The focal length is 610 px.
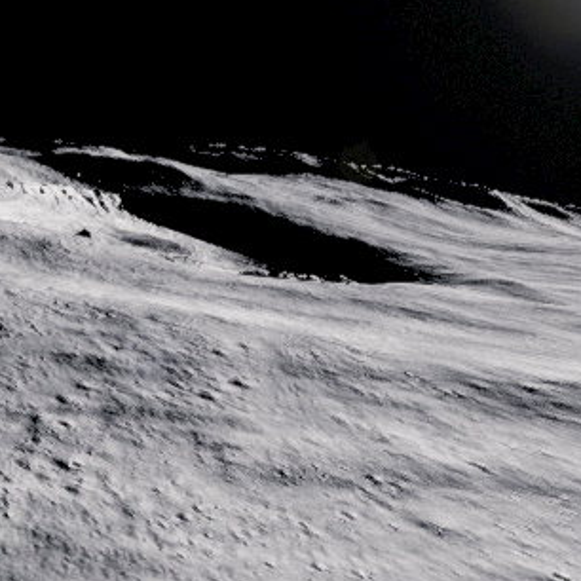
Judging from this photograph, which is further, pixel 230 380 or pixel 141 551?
pixel 230 380

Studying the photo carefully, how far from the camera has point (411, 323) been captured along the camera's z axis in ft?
239

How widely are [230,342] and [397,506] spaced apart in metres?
22.0

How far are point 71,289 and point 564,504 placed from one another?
1769 inches

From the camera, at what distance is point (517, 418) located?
3530cm

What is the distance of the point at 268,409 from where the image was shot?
1226 inches

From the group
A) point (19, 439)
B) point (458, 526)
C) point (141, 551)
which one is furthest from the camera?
point (19, 439)

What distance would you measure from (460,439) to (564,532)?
368 inches

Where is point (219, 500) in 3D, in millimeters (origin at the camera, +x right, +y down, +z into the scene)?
(-2448, 6998, 20928)

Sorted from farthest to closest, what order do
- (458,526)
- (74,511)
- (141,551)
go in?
(458,526)
(74,511)
(141,551)

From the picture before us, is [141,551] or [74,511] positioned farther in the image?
[74,511]

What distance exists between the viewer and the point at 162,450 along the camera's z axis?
962 inches

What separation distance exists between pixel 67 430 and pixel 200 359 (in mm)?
12899

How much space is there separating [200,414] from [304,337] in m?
20.5

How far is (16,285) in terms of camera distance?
5064 centimetres

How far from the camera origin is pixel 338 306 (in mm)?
78892

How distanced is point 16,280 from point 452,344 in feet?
140

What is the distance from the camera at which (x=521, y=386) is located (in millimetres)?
41897

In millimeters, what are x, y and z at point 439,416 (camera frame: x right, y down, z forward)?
(7961, 6751, 33826)

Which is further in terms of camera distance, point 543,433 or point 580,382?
point 580,382

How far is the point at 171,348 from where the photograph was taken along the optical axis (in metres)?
38.7

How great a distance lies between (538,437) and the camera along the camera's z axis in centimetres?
3272

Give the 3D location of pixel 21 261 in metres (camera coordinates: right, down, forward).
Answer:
(-35.42, -3.89, 78.34)
